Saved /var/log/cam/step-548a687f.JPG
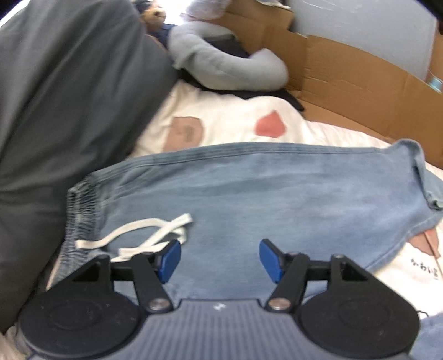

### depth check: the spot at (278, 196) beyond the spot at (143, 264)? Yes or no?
Yes.

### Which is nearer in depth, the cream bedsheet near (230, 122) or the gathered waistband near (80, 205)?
It's the gathered waistband.

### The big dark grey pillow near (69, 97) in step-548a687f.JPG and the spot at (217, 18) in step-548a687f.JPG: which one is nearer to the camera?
The big dark grey pillow near (69, 97) in step-548a687f.JPG is nearer the lens.

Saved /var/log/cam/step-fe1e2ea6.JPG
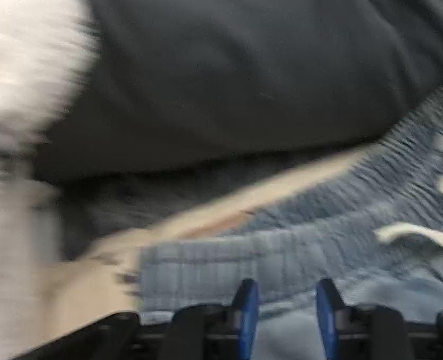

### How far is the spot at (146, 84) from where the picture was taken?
26.2 centimeters.

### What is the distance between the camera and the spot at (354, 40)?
I'd say 27.0 centimeters.

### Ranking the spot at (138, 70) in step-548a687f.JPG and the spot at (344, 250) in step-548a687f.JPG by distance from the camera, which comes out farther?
The spot at (138, 70) in step-548a687f.JPG, by depth.

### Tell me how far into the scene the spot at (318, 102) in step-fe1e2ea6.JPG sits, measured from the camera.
Estimated at 29.7 centimeters.

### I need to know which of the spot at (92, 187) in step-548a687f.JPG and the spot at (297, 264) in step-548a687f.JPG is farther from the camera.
The spot at (92, 187) in step-548a687f.JPG is deeper.

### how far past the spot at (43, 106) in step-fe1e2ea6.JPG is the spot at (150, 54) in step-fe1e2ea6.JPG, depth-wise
Roughly 9.8 centimeters farther from the camera.

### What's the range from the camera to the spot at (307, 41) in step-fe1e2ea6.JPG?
That's 26.4 centimeters.

